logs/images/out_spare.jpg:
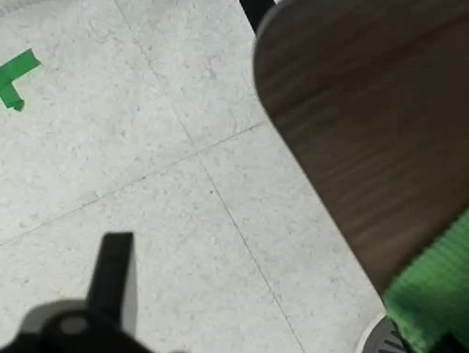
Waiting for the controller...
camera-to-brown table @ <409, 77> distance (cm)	14.9
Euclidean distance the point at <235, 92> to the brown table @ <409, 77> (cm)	75.7
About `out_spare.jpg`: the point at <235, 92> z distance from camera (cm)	90.0
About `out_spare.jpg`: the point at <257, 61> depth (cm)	15.0
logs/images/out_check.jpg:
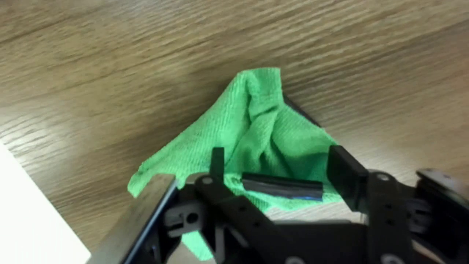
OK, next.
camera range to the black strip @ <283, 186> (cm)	15.4
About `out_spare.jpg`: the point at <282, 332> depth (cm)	103.1
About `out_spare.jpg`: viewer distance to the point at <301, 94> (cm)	15.1
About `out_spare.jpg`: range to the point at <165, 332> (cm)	104.3
